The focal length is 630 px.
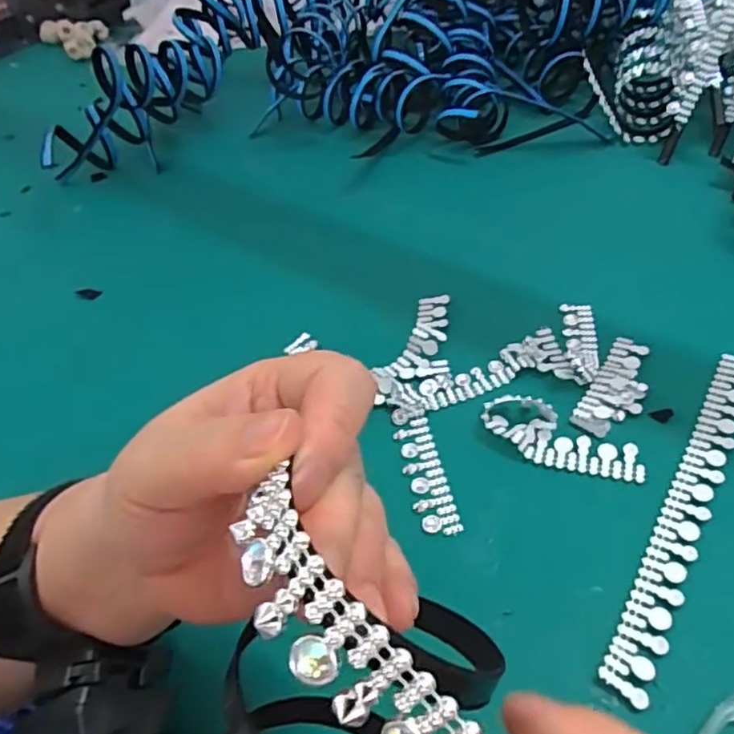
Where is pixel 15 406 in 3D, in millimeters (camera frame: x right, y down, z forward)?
(-294, 32, 568)

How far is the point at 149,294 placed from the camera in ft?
1.936

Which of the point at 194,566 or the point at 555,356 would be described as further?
the point at 555,356

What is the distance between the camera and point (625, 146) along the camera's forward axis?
21.30 inches

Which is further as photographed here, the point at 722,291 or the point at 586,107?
the point at 586,107

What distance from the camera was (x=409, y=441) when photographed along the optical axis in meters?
0.367

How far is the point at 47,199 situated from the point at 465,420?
0.493 m

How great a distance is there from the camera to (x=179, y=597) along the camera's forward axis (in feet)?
0.687

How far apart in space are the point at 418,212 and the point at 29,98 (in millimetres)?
568

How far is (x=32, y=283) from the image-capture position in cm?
59.5

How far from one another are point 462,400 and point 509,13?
18.71 inches

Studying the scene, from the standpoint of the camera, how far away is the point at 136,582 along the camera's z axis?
212 mm

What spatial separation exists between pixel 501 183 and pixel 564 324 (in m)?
0.180

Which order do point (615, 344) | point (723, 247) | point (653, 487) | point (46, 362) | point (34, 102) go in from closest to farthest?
point (653, 487), point (615, 344), point (723, 247), point (46, 362), point (34, 102)

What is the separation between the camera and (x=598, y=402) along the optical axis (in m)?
0.355

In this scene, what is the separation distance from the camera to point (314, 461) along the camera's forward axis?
15.3 centimetres

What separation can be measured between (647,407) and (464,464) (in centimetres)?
11.1

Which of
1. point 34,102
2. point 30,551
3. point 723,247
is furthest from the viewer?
point 34,102

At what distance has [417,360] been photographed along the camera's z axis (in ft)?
1.324

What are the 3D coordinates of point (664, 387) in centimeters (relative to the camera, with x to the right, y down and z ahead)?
(17.7, 1.2, 35.9)

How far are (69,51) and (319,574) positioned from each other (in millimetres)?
956

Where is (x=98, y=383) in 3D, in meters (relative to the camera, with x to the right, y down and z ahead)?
(-0.232, 0.013, 0.579)
